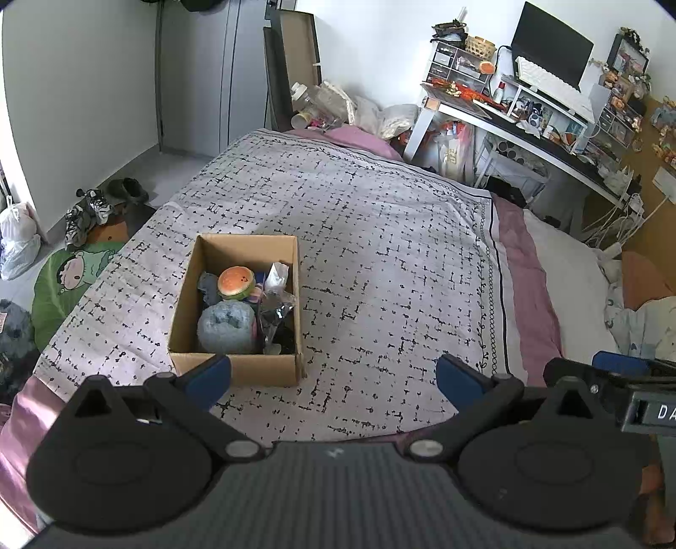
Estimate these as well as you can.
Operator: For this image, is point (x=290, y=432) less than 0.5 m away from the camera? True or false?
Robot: True.
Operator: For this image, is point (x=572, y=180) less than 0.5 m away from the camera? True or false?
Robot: False.
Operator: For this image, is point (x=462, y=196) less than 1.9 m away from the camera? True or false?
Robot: True.
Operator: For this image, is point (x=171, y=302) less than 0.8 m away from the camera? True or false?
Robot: True.
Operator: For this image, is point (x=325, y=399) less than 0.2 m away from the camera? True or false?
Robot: False.
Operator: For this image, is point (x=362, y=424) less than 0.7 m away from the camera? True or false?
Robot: True.
